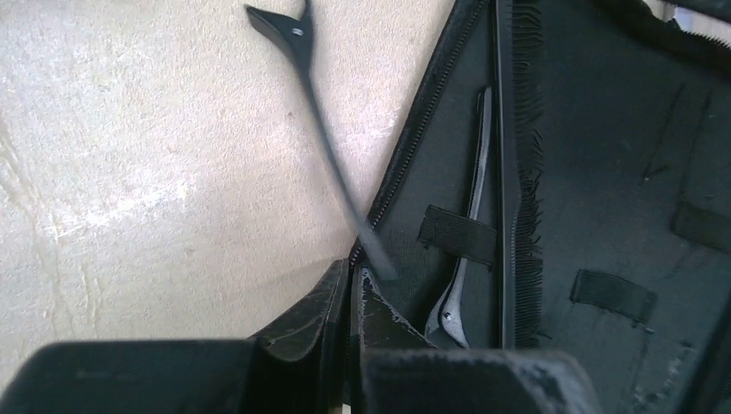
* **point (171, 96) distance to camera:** 0.14m.
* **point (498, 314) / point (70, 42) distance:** 0.20m.
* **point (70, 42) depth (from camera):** 0.13m.
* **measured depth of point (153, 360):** 0.03m.
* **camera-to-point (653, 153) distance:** 0.19m.
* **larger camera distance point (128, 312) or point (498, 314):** Point (498, 314).
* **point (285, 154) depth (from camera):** 0.15m.
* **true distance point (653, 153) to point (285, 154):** 0.18m.
